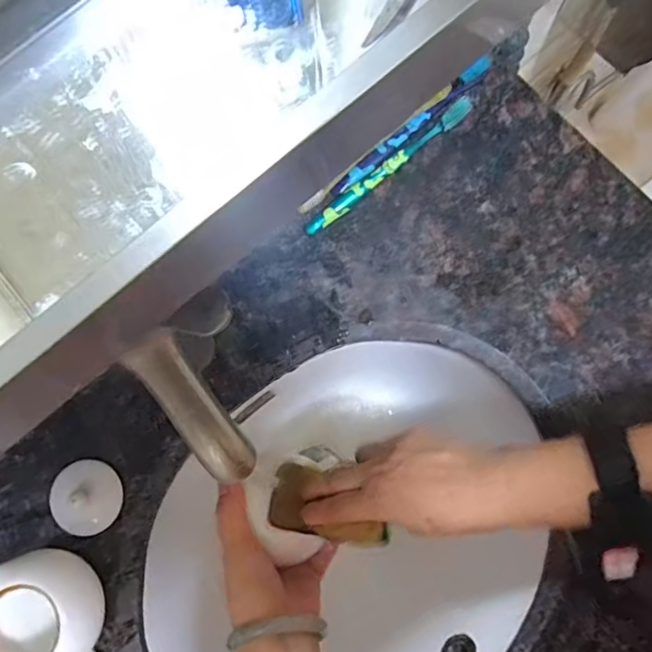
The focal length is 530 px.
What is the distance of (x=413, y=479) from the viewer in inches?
14.02

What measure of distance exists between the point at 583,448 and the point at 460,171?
0.266 metres

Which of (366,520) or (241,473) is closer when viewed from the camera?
(241,473)

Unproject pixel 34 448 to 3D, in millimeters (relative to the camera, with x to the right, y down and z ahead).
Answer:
(-242, 102, 441)

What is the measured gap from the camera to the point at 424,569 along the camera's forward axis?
0.523m

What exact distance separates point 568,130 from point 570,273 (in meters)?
0.135

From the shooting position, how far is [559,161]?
1.568 ft

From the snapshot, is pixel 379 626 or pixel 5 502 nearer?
pixel 5 502

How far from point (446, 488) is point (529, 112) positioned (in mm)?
349

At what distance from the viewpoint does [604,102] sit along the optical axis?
1410 millimetres

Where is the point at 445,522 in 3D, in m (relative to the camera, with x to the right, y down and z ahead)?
(0.079, 0.128, 0.347)

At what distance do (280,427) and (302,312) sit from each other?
0.589ft

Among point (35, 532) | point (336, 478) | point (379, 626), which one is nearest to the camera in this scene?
point (336, 478)

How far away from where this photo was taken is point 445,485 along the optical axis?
351 millimetres

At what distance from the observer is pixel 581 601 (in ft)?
1.351

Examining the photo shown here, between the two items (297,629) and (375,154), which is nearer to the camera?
(297,629)

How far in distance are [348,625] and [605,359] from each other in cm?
34.0

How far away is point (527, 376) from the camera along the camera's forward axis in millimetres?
446

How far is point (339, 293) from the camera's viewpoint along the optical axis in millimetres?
459

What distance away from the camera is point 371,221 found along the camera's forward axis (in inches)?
18.38

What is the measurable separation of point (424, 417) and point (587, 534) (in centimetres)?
18.7

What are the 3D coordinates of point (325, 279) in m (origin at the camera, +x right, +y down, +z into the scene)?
(0.000, -0.040, 0.462)

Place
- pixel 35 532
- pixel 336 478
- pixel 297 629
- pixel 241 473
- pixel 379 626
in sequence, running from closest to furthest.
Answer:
pixel 241 473 < pixel 297 629 < pixel 336 478 < pixel 35 532 < pixel 379 626
